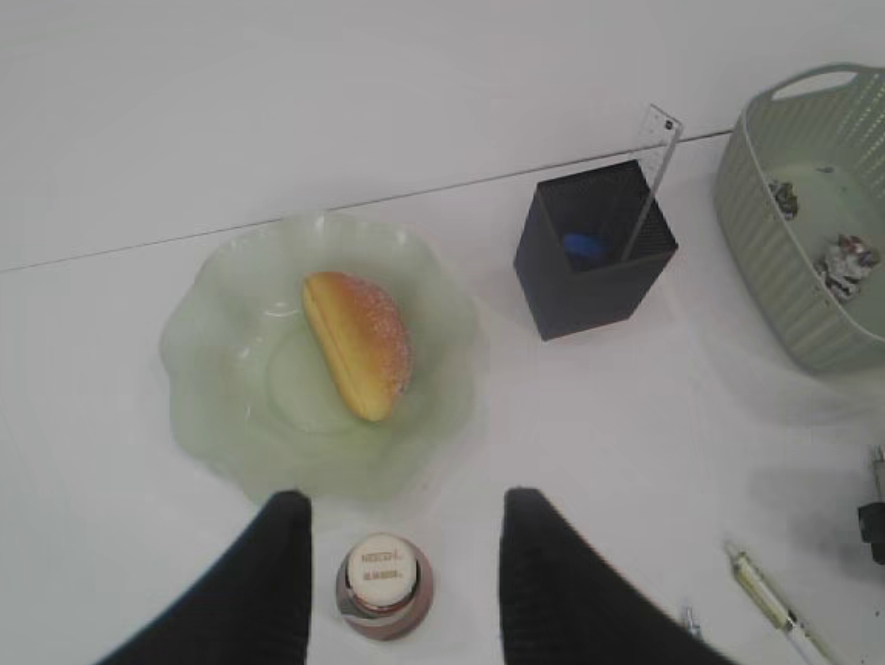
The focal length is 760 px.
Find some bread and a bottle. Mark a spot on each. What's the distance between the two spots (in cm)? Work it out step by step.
Bread: at (356, 344), depth ≈ 50.5 cm
Bottle: at (384, 583), depth ≈ 34.9 cm
Offset across the image ≈ 11.2 cm
Depth offset = 50.5 - 34.9 = 15.6 cm
Straight-line distance = √(offset across the image² + depth offset²) = √(11.2² + 15.6²) = 19.2 cm
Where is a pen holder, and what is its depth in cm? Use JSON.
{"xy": [592, 249], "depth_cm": 55.4}
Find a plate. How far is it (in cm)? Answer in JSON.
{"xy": [215, 372], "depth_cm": 53.1}
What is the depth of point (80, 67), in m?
0.681
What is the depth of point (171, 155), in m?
0.643
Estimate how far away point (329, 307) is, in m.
0.518
